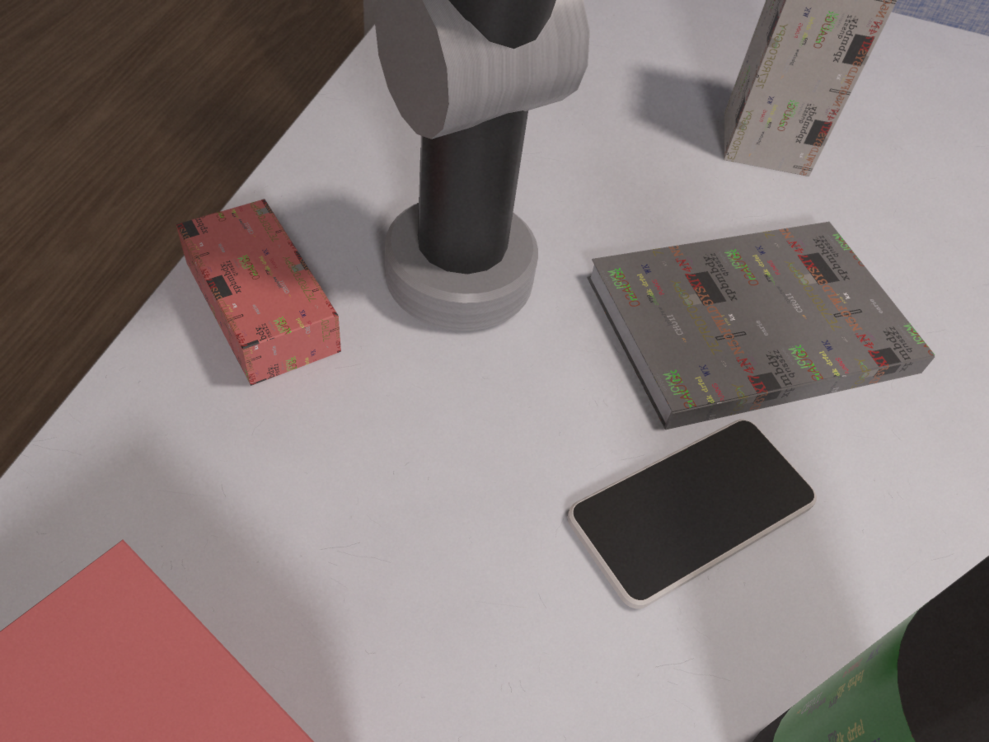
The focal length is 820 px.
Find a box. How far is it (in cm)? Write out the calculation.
Pixel: (260, 290)
Edge pixels: (212, 312), (305, 263)
Size in the image = √((305 - 212)² + (312 - 263)²) = 105 px
Actual size ≈ 6.3 cm
Depth = focal length · actual size / size in the image = 820 · 6.3 / 105 = 49.2 cm
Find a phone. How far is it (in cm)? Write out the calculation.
Pixel: (689, 511)
Edge pixels: (662, 458), (723, 560)
Size in the image = √((723 - 662)² + (560 - 458)²) = 119 px
Actual size ≈ 6.8 cm
Depth = focal length · actual size / size in the image = 820 · 6.8 / 119 = 46.9 cm
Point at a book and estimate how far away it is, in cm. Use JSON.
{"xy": [753, 322], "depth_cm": 54.9}
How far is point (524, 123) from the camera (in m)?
0.46
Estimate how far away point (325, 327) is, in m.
0.50
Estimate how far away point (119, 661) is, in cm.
31.0
